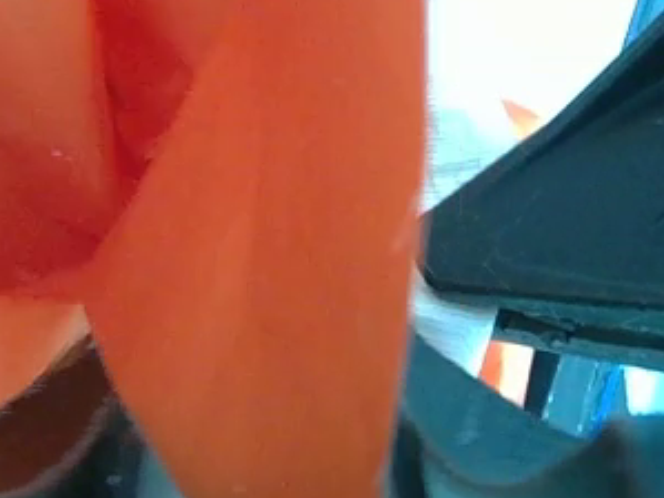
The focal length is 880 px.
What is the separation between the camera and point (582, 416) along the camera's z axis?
429 mm

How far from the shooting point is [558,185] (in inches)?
4.80

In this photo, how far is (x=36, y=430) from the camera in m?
0.080

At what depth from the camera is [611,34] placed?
38.5 cm

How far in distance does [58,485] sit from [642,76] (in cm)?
9.5

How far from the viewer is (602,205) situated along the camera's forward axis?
0.383 ft

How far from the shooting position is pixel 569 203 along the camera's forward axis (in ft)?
0.392

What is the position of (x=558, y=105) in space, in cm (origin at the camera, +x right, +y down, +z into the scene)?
(9.2, -5.8, 35.6)

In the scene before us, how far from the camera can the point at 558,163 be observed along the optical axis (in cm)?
12.4

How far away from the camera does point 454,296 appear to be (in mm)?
127

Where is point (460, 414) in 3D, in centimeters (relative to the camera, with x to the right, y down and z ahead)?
(1.2, 1.6, 8.7)

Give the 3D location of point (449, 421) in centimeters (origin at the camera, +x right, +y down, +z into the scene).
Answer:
(1.1, 1.6, 8.6)

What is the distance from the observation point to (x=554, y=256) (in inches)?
4.62
